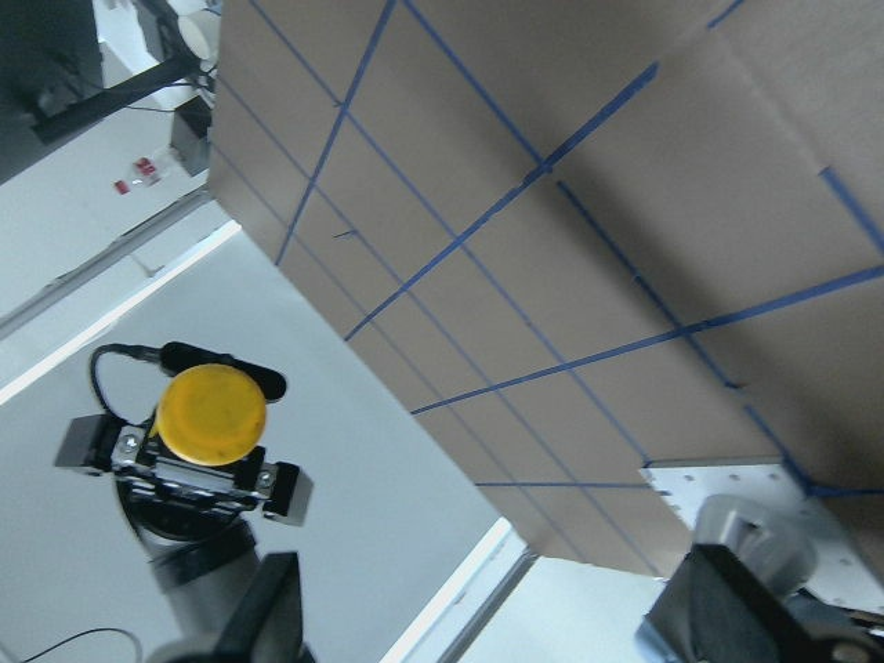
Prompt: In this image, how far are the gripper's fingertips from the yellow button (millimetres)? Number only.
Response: 128

